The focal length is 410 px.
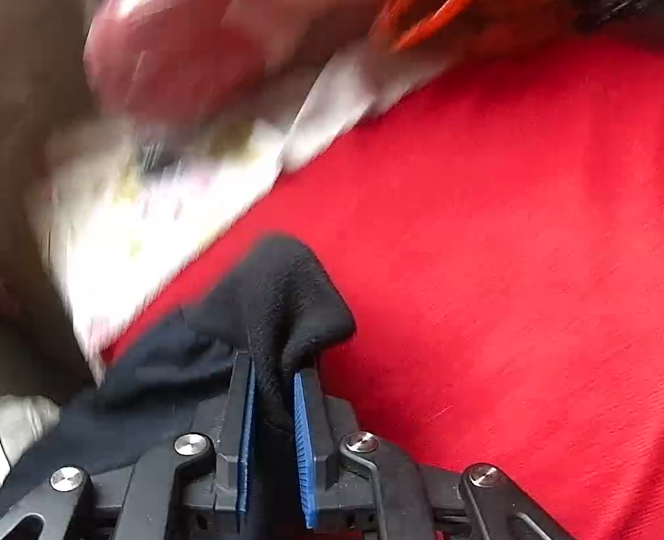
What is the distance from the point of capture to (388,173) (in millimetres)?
213

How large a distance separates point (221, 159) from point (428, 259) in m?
0.158

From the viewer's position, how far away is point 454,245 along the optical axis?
17.4 centimetres

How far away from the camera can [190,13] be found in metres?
0.221

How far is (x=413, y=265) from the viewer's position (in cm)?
17.6

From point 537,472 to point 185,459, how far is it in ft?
0.376

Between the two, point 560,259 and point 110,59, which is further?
point 110,59

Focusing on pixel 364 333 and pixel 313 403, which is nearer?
pixel 313 403

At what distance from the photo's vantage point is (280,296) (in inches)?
4.72

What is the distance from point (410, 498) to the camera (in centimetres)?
6.6

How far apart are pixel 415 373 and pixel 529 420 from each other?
0.049m

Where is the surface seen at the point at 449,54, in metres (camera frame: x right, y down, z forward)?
(0.093, -0.157, 0.263)

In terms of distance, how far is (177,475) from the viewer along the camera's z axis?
68 millimetres

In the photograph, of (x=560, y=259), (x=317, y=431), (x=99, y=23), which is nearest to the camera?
(x=317, y=431)

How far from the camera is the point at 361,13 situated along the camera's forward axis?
0.833ft

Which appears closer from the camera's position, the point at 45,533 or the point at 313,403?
the point at 45,533

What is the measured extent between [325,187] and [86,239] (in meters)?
0.188

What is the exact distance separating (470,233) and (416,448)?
94 millimetres

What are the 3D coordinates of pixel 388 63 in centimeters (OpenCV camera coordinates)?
(4.5, -14.4, 26.0)

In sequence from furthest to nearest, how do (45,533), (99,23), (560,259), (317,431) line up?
(99,23)
(560,259)
(317,431)
(45,533)

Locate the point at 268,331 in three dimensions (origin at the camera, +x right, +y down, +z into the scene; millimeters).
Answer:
(-18, 18, 117)

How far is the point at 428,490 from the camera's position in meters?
0.073
